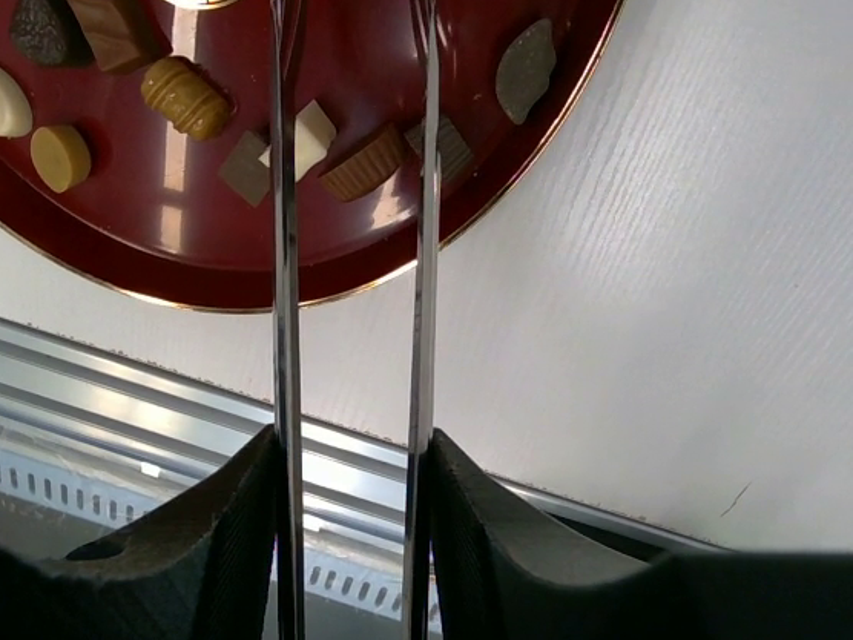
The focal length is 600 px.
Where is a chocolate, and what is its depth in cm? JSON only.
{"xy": [46, 34], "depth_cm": 22.4}
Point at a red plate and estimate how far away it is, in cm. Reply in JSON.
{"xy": [152, 226], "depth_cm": 27.3}
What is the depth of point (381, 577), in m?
0.361
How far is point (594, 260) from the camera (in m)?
0.250
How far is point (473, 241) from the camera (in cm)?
25.5
